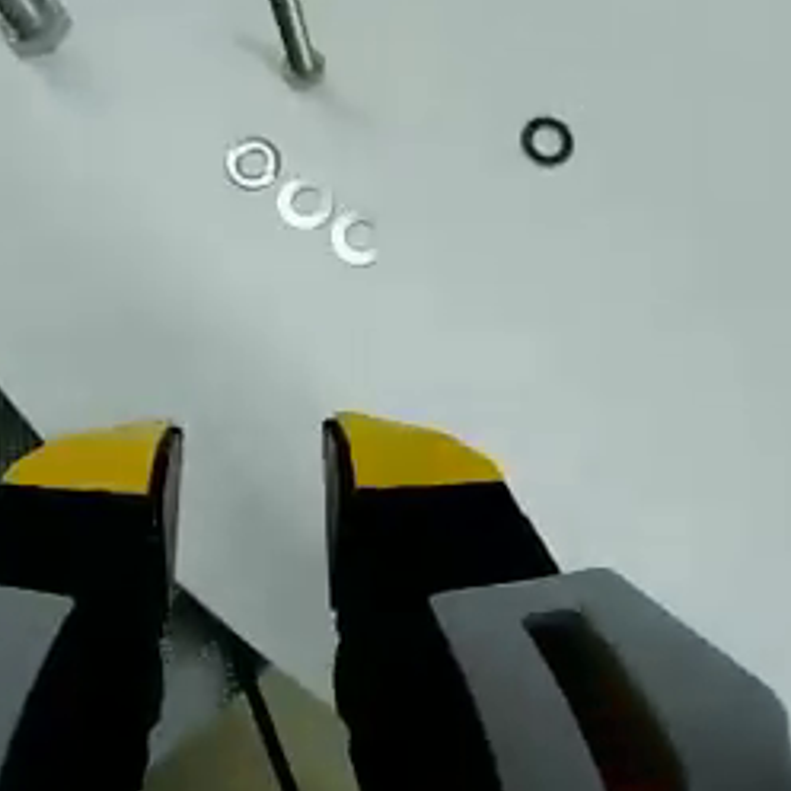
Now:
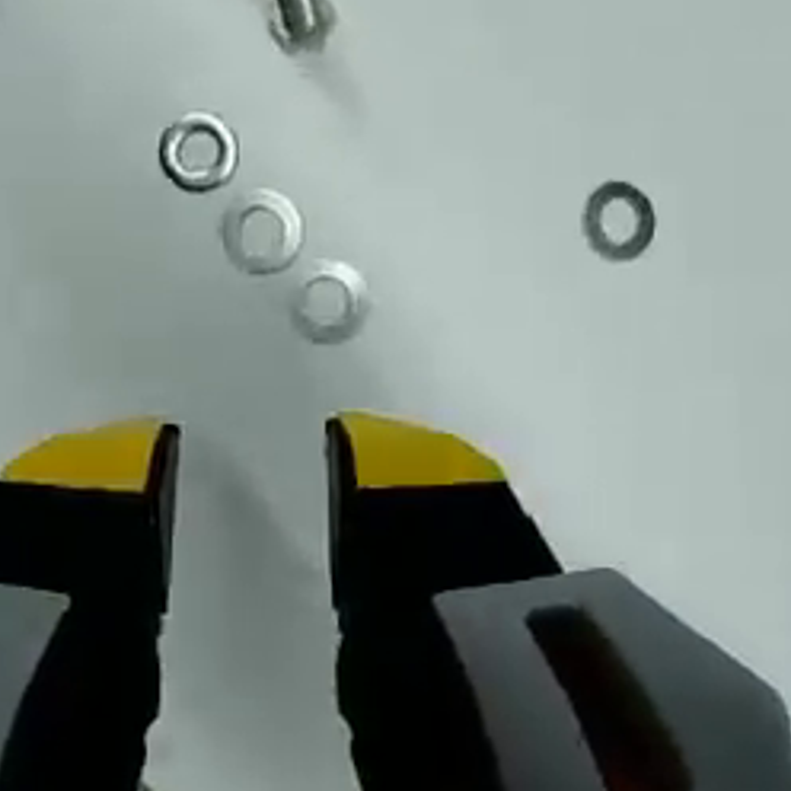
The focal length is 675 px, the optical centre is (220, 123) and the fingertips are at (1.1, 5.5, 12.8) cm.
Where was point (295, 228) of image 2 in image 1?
[327, 204]
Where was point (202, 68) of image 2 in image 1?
[242, 114]
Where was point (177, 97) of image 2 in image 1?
[228, 135]
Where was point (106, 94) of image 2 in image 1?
[174, 148]
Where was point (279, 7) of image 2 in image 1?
[287, 56]
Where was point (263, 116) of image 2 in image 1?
[290, 136]
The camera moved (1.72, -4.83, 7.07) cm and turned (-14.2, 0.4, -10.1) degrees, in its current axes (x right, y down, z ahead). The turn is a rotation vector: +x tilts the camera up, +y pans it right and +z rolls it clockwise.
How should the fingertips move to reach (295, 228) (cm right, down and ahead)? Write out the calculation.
In image 1: (327, 204)
Lens distortion: small
Corrected for the turn = (327, 204) rotated by (14.2, -0.4, 10.1) degrees = (321, 54)
Shift in y = 54 - 228 = -174 px
Pixels from centre = 54 - 123 = -69 px
Depth = (focal length * move down - pixels from centre * move ahead) / shift = (675 * (-4.83) - (-69) * 7.07) / (-174) = (-3260.25 - (-487.83)) / (-174) = -2772.42 / (-174) = 15.9 cm
Right of the camera = (x - centre x) * depth / focal length = (295 - 220) * 15.9 / 675 = 1.8 cm
Down from the camera = (y - centre y) * depth / focal length = (228 - 123) * 15.9 / 675 = 2.5 cm
Offset = (right, down, depth) - fingertips = (1.8, 2.5, 15.9) - (1.1, 5.5, 12.8) = (0.7, -3.0, 3.1) cm
Between the fingers? no
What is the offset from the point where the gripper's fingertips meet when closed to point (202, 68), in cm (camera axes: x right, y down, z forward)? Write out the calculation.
In image 1: (242, 114)
Lens distortion: small
Corrected for the turn = (242, 114) rotated by (14.2, -0.4, 10.1) degrees = (254, -53)
Shift in y = -53 - 68 = -121 px
Pixels from centre = -53 - 123 = -176 px
Depth = (focal length * move down - pixels from centre * move ahead) / shift = (675 * (-4.83) - (-176) * 7.07) / (-121) = (-3260.25 - (-1244.32)) / (-121) = -2015.93 / (-121) = 16.7 cm
Right of the camera = (x - centre x) * depth / focal length = (202 - 220) * 16.7 / 675 = -0.4 cm
Down from the camera = (y - centre y) * depth / focal length = (68 - 123) * 16.7 / 675 = -1.4 cm
Offset = (right, down, depth) - fingertips = (-0.4, -1.4, 16.7) - (1.1, 5.5, 12.8) = (-1.5, -6.9, 3.9) cm
Between the fingers? no
